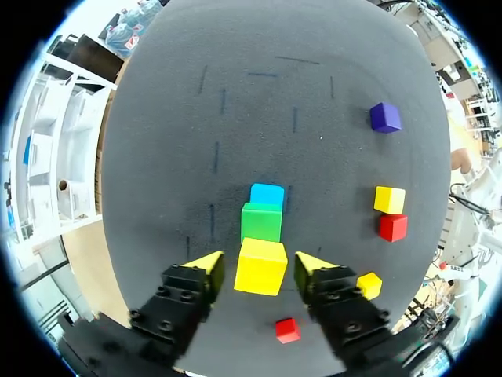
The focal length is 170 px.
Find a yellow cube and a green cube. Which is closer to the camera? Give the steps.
Yellow cube: pixel (262, 263), depth ≈ 9.6 cm
Green cube: pixel (260, 219), depth ≈ 12.3 cm
Depths: 9.6 < 12.3
Answer: yellow cube
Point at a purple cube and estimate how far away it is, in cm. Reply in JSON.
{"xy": [386, 121], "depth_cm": 13.6}
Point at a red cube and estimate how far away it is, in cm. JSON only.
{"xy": [393, 225], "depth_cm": 15.0}
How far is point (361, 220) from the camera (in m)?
0.180
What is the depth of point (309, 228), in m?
0.183
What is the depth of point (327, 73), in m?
0.161
